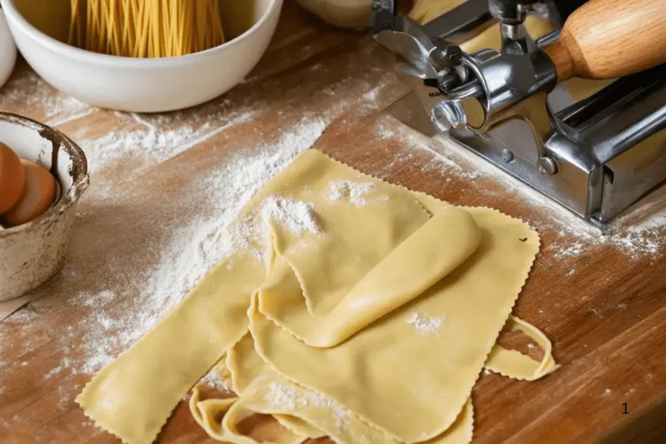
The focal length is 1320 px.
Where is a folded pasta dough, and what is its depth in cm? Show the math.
Location: (363, 276)
Edge pixels: (261, 312), (479, 232)
Apparent size = sqrt((479 - 261)**2 + (312 - 232)**2) = 232 px
True size ~ 17.0 cm
Depth = focal length * true size / apparent size = 1320 * 17.0 / 232 = 96.7 cm
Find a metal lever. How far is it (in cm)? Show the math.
Location: (419, 49)
Edge pixels: (382, 30), (453, 66)
Apparent size = sqrt((453 - 382)**2 + (66 - 30)**2) = 80 px
True size ~ 6.5 cm
Depth = focal length * true size / apparent size = 1320 * 6.5 / 80 = 107.2 cm
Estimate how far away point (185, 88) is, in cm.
108.3
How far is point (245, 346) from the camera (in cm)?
94.9
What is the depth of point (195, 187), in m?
1.074
